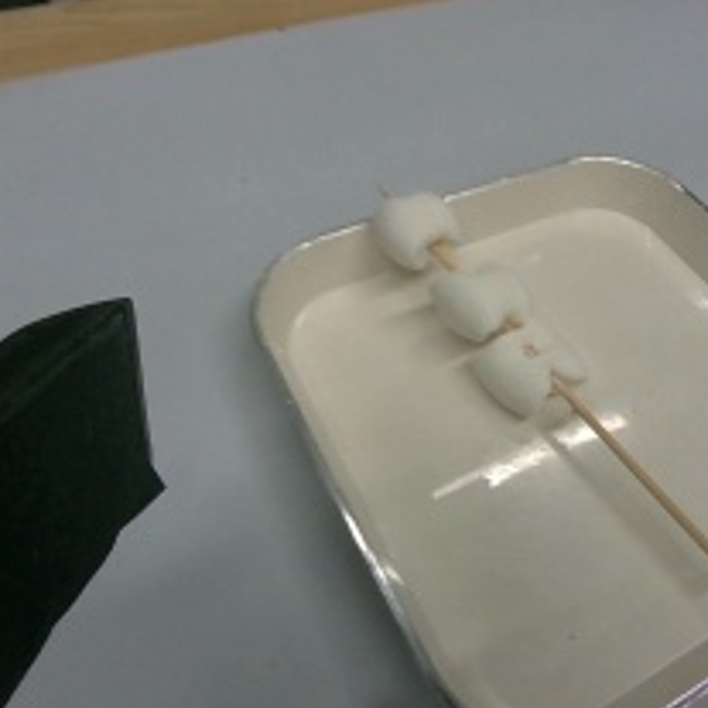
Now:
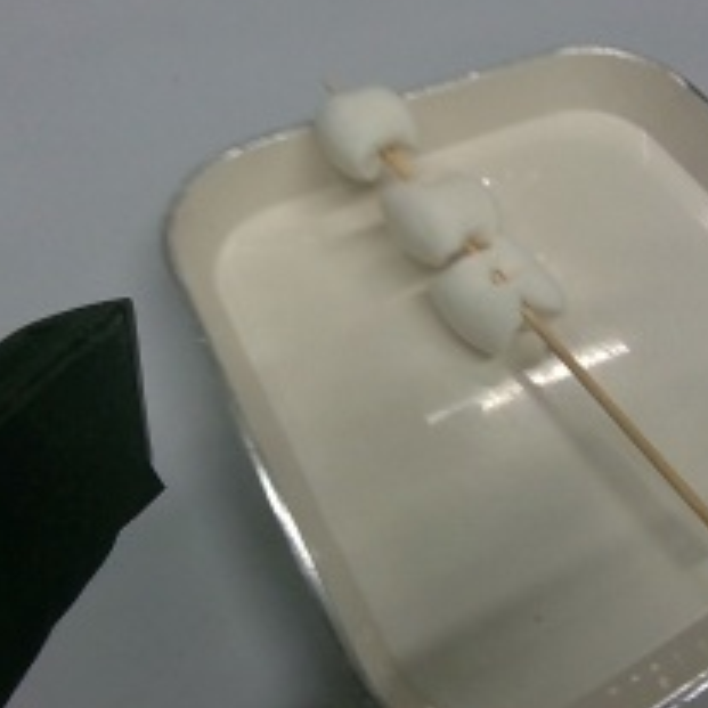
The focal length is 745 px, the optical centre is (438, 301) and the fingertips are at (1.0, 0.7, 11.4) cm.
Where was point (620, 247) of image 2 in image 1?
[631, 326]
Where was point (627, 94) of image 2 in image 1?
[632, 196]
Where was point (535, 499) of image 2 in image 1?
[565, 538]
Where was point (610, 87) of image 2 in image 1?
[618, 190]
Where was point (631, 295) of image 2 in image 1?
[642, 367]
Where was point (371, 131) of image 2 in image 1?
[422, 228]
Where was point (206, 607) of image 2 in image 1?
[294, 625]
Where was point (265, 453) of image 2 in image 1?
[345, 497]
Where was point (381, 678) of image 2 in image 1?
[448, 679]
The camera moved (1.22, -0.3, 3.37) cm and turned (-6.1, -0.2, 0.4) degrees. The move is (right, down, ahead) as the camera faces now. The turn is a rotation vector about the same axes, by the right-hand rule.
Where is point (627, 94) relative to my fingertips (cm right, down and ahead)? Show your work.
In image 1: (632, 196)
Lens distortion: small
Without the rotation = (632, 196) rotated by (6.1, 0.2, -0.4) degrees = (638, 112)
Disparity in y = 112 - 94 = 18 px
Pixels from centre = 112 - 301 = -189 px
Depth = (focal length × move down - pixels from centre × move ahead) / disparity = (745 × (-0.3) - (-189) × 3.37) / 18 = (-223.5 - (-636.93)) / 18 = 413.43 / 18 = 23.0 cm
Right of the camera = (x - centre x) × depth / focal length = (627 - 438) × 23.0 / 745 = 5.8 cm
Down from the camera = (y - centre y) × depth / focal length = (94 - 301) × 23.0 / 745 = -6.4 cm
From the fingertips = (right, down, depth) - fingertips = (5.8, -6.4, 23.0) - (1.0, 0.7, 11.4) = (4.8, -7.1, 11.6) cm
Is that point where the fingertips would close? no
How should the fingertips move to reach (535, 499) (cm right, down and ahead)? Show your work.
In image 1: (565, 538)
Lens distortion: small
Without the rotation = (565, 538) rotated by (6.1, 0.2, -0.4) degrees = (566, 452)
Disparity in y = 452 - 499 = -47 px
Pixels from centre = 452 - 301 = 151 px
Depth = (focal length × move down - pixels from centre × move ahead) / disparity = (745 × (-0.3) - 151 × 3.37) / (-47) = (-223.5 - 508.87) / (-47) = -732.37 / (-47) = 15.6 cm
Right of the camera = (x - centre x) × depth / focal length = (535 - 438) × 15.6 / 745 = 2.0 cm
Down from the camera = (y - centre y) × depth / focal length = (499 - 301) × 15.6 / 745 = 4.1 cm
From the fingertips = (right, down, depth) - fingertips = (2.0, 4.1, 15.6) - (1.0, 0.7, 11.4) = (1.0, 3.4, 4.2) cm
Is that point where the fingertips would close? no
